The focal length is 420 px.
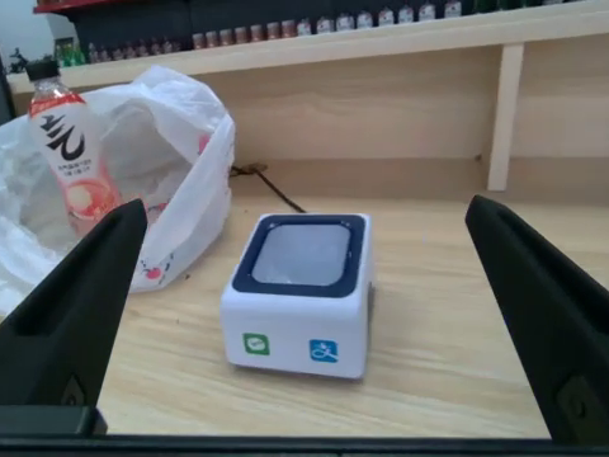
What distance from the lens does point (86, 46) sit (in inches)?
81.13

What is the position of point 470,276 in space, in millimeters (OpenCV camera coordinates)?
(138, 40, 357)

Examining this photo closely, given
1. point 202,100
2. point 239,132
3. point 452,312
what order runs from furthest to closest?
point 239,132
point 202,100
point 452,312

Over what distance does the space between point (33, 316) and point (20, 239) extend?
16.66 inches

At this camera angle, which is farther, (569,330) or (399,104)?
(399,104)

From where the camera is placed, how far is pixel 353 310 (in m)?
0.252

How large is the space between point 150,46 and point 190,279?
1.910 m

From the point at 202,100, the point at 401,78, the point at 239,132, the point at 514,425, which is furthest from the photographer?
the point at 239,132

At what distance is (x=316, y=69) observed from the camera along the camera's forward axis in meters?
0.571

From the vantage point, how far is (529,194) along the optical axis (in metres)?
0.458

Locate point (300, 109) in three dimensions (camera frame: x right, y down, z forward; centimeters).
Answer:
(-0.9, -17.5, 60.9)

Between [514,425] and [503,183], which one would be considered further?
[503,183]

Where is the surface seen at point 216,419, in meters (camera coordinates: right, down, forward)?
(-0.058, 0.125, 0.264)

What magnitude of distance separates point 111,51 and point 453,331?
2.211 meters

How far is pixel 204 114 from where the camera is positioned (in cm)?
43.8

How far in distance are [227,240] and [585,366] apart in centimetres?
39.9

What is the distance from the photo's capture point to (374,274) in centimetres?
36.6

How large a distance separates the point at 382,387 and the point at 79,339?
0.232 metres

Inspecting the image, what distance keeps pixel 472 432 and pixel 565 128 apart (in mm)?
415

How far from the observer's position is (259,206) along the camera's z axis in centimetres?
52.1

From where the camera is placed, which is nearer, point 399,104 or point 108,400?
point 108,400

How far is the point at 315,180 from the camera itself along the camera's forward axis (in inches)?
22.22

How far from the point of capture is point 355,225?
0.320 m
